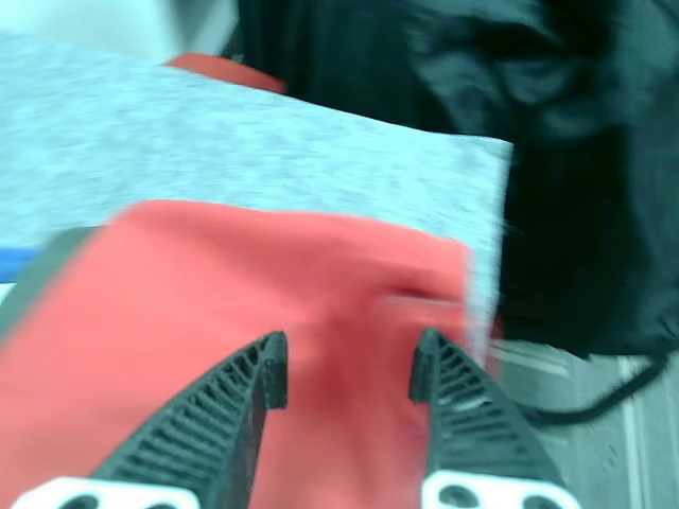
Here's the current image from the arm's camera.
the spot at (286, 185) depth estimate: 31.6cm
the spot at (656, 225) depth estimate: 41.8cm
the spot at (553, 238) depth estimate: 47.4cm
